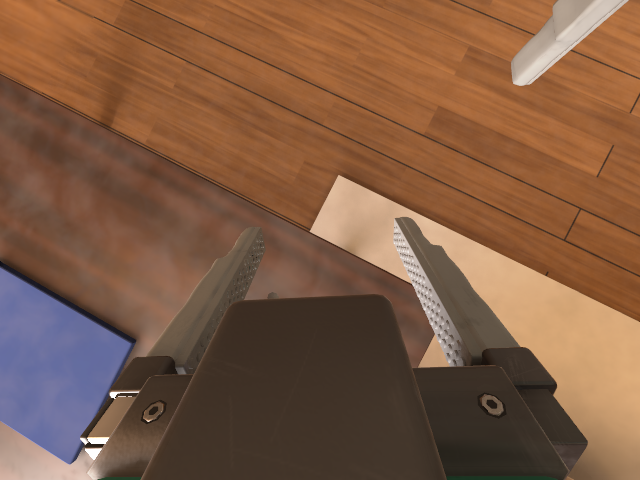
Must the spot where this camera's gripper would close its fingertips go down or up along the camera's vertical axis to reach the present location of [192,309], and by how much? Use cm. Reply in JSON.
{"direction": "down", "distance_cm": 2.9}

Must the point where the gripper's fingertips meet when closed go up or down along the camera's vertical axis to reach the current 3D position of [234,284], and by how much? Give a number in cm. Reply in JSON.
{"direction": "down", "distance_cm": 2.3}

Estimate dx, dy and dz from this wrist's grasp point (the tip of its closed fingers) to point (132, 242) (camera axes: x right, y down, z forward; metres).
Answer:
(-0.201, 0.006, 0.113)

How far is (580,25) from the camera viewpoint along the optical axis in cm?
12.0

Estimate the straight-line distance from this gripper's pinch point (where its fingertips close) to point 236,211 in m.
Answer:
0.14

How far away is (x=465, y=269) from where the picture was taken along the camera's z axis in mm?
993

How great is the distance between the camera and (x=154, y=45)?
1.12 metres

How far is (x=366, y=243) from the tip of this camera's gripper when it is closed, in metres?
0.87

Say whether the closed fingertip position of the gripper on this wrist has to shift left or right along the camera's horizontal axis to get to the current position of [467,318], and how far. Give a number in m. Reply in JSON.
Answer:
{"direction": "right", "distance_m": 0.041}

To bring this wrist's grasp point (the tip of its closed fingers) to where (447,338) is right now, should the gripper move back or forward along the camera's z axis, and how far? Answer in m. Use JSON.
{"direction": "back", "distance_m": 0.079}

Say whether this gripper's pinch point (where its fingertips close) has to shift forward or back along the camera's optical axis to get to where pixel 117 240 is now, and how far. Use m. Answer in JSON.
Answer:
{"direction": "forward", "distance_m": 0.114}

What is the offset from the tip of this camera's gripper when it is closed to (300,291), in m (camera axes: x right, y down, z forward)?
(-0.024, 0.055, 0.098)

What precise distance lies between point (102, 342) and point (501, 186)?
1.20 meters

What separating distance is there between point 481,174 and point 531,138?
22.5cm

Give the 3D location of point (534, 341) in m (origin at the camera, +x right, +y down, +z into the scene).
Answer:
(0.772, 0.365, 0.968)

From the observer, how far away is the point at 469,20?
103.4 centimetres

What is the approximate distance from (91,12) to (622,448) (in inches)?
104.46

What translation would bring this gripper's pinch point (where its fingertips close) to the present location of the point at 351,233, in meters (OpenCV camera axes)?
(0.115, -0.021, 0.858)

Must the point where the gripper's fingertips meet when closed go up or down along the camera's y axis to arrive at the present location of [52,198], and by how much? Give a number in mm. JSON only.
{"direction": "up", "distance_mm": 41}

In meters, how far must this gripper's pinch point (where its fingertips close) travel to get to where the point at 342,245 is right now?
0.86
